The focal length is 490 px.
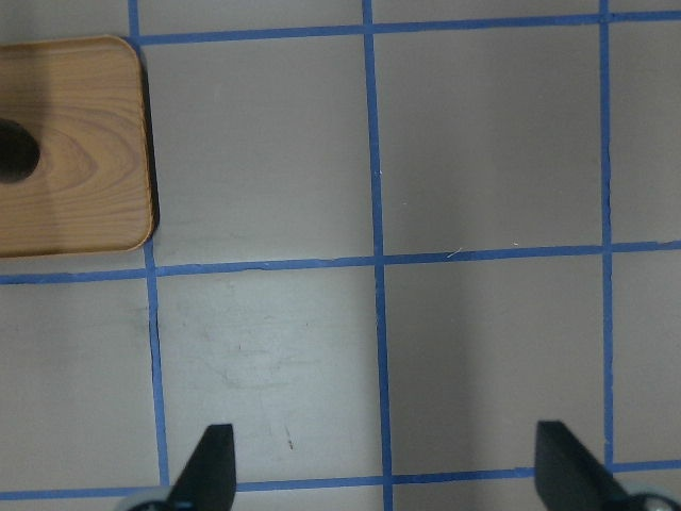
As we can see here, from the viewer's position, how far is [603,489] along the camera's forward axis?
11.1 centimetres

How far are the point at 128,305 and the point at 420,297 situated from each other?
12.21 inches

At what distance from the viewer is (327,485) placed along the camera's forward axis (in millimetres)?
532

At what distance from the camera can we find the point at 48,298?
521 millimetres

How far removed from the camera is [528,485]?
53.3cm

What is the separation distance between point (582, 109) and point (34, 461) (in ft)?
2.278

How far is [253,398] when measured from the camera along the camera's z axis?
527 mm

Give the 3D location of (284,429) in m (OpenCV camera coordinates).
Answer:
(-0.065, 0.188, 0.528)

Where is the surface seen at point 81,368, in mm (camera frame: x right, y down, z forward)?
(-282, 122, 525)

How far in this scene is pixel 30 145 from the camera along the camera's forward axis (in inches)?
19.63

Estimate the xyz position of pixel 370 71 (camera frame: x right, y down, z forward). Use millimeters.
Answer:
(27, -189, 510)

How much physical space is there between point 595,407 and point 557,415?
0.042 meters

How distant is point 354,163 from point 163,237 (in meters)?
0.216

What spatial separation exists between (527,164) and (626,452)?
330mm

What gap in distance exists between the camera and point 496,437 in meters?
0.530

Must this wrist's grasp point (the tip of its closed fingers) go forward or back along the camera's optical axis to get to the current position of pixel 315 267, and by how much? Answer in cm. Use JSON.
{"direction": "forward", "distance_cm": 35.9}

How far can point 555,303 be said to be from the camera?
1.713ft

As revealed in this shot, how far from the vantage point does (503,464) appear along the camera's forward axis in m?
0.531

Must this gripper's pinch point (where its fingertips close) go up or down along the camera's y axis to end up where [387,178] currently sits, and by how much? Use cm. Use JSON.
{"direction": "up", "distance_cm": 13.8}

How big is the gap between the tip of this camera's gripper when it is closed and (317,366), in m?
0.372

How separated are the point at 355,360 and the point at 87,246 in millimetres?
307

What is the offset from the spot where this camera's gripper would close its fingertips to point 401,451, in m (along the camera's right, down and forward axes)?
(0.049, 0.154, 0.370)
